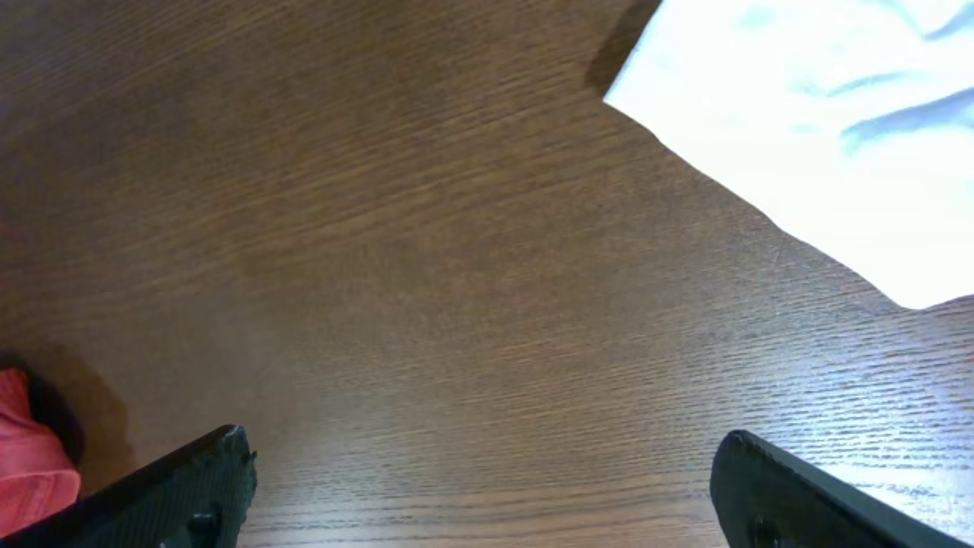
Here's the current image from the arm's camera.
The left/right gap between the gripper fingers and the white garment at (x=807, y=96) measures 11.3 centimeters to the right.
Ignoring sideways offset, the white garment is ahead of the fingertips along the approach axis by 11.1 centimeters.
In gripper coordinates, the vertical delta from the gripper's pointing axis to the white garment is 5.6 centimeters up.
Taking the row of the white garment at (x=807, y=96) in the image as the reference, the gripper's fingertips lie below it.
